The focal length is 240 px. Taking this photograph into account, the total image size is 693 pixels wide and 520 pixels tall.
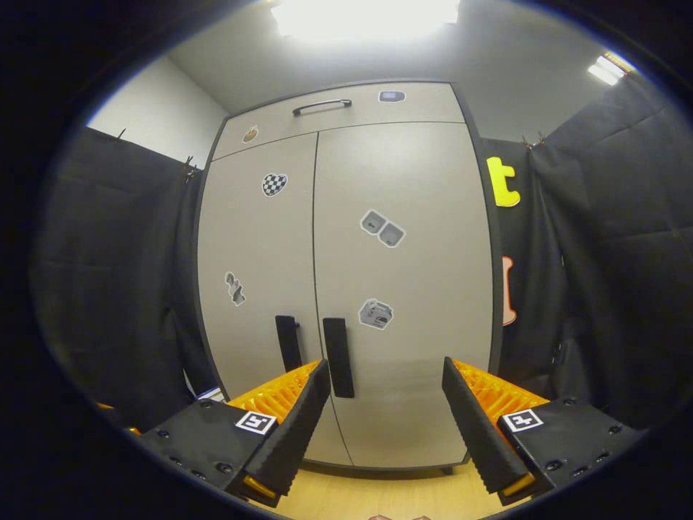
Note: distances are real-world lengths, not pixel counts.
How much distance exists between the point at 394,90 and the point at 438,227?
33.6 cm

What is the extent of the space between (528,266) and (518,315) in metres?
0.24

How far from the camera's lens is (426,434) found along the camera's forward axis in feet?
0.89

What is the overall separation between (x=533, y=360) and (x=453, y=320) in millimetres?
841

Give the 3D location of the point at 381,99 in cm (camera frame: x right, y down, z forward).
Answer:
(4.9, -34.8, 33.9)

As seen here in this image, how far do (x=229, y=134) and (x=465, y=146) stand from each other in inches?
19.64

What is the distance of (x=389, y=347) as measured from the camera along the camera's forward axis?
301 millimetres

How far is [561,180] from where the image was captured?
57.4 centimetres

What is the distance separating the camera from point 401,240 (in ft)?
1.01

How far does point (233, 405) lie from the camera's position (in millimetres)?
80

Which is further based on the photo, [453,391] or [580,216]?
[580,216]

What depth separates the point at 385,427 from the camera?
29.3 cm

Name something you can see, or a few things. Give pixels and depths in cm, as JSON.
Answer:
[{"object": "cabinet", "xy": [354, 274], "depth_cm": 32.1}, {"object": "metal handle", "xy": [323, 103], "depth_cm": 35.8}]

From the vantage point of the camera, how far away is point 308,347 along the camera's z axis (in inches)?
13.08

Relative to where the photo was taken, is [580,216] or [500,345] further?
[580,216]

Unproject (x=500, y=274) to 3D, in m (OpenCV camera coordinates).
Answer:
(0.209, 0.021, 0.266)

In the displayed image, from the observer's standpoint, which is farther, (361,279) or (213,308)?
(213,308)

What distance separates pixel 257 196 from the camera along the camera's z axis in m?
0.37
